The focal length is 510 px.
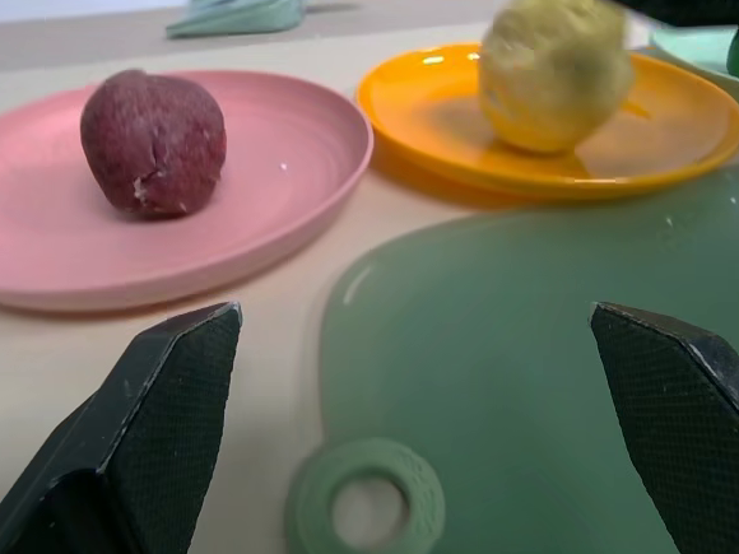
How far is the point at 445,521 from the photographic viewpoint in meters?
0.116

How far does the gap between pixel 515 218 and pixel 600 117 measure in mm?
68

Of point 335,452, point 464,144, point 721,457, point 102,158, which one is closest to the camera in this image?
point 721,457

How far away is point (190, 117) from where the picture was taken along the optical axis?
199 mm

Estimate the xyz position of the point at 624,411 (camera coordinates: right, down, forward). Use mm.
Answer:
(46, 24, 90)

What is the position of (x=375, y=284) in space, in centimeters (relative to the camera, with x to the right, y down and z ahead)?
(0.2, 0.3, 18.2)

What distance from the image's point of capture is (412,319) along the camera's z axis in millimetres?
168

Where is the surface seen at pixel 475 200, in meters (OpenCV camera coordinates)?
(0.047, -0.034, 0.225)

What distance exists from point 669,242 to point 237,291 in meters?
0.169

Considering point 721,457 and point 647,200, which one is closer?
point 721,457

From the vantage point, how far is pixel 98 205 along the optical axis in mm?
226

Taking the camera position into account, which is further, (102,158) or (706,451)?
(102,158)

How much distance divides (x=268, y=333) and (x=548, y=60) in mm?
165

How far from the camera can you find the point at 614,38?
0.208m

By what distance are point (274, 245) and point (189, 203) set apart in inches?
2.33

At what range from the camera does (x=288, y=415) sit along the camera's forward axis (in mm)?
141

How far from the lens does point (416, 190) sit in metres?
0.234

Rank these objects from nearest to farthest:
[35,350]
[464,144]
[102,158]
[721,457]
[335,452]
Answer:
[721,457] → [335,452] → [35,350] → [102,158] → [464,144]

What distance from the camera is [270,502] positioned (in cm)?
12.2

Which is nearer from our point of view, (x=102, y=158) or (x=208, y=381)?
(x=208, y=381)

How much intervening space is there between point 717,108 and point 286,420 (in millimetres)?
269

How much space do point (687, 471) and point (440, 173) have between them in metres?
0.166

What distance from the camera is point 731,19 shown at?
16.6cm
